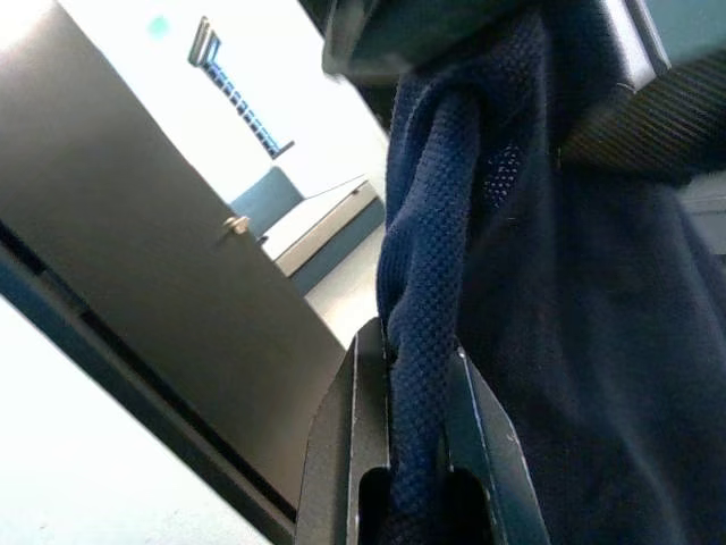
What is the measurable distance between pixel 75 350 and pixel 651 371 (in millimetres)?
811

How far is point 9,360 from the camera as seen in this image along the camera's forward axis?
66.7 centimetres

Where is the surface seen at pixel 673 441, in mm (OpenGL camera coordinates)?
(70, -39, -102)

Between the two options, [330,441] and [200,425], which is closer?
[330,441]

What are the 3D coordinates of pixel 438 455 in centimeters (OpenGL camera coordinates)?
(1.0, -2.6, -6.5)

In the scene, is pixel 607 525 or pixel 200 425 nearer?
pixel 607 525

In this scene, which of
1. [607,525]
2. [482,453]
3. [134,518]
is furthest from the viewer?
[134,518]

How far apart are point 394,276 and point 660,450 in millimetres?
76

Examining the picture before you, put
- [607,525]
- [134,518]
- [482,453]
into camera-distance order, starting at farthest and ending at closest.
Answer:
[134,518]
[607,525]
[482,453]

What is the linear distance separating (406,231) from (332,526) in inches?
1.70

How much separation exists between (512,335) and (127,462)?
2.623 ft

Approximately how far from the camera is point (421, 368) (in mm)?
68

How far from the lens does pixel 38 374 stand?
68.1 centimetres

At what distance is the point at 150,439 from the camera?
0.74 metres

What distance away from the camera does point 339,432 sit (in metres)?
0.07

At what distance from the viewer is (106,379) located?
2.388 ft

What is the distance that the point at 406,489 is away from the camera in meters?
0.06

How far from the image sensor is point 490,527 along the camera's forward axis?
0.06 meters

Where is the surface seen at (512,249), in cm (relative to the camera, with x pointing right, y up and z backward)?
(3.1, 0.4, -9.7)

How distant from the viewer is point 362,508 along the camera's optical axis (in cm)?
6.1

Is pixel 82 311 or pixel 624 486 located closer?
pixel 624 486

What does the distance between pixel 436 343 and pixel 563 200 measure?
0.06 meters

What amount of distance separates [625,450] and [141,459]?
0.80 metres
